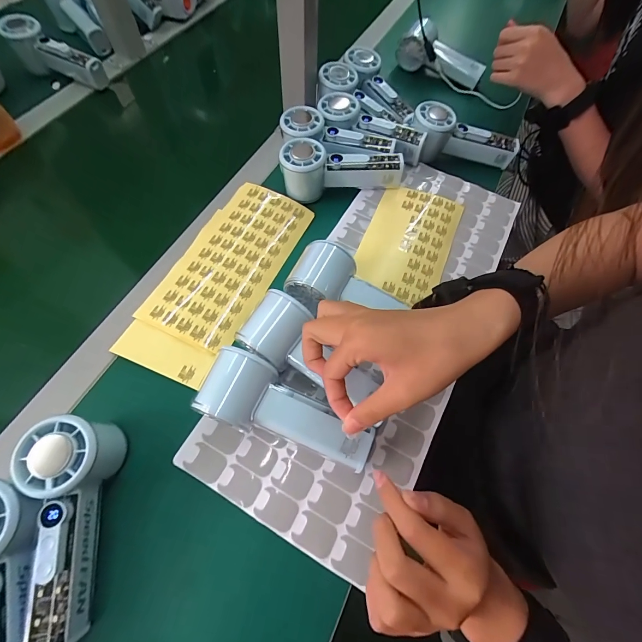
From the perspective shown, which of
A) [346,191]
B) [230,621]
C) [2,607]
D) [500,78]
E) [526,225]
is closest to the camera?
[2,607]

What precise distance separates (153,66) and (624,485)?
33.87 inches

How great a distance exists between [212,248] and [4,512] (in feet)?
0.944

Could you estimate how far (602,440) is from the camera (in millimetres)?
213

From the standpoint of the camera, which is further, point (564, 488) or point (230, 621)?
point (230, 621)

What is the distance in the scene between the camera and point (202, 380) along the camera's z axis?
332 mm

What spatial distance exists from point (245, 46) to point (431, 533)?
0.948 metres

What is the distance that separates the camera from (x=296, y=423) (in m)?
0.276

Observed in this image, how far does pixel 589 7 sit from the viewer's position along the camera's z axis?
0.651 m

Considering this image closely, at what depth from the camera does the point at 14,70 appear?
51.6cm

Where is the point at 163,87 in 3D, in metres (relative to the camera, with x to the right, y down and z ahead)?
(-0.311, -0.461, 0.642)

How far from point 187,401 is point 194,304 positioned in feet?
0.339

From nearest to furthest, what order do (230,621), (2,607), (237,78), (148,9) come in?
(2,607), (230,621), (148,9), (237,78)

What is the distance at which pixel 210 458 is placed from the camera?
29.2cm

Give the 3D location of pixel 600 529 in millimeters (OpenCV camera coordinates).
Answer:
(173, 129, 201)

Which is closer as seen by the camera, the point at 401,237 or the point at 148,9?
the point at 401,237

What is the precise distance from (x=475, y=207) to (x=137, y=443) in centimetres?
48.2

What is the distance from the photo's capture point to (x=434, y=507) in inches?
8.66

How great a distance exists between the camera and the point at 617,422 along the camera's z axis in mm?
207

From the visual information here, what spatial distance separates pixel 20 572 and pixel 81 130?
26.82 inches

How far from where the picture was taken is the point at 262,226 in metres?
0.403

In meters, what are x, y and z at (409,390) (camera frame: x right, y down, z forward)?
(0.058, 0.046, 0.213)

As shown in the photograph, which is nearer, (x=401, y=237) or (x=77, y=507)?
(x=77, y=507)
